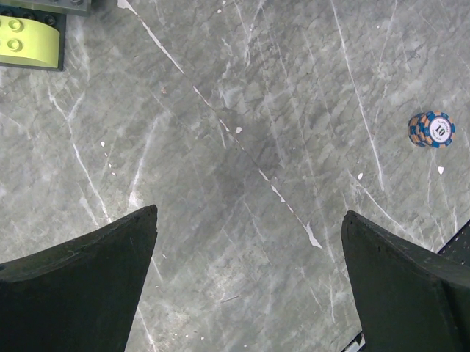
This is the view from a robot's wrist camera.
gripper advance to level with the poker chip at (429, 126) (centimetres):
18.3
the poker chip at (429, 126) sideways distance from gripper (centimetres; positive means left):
-18.9
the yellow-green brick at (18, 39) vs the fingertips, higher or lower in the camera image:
higher
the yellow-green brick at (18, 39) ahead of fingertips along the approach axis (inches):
6.4
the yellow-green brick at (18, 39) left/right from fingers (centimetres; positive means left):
+19.0
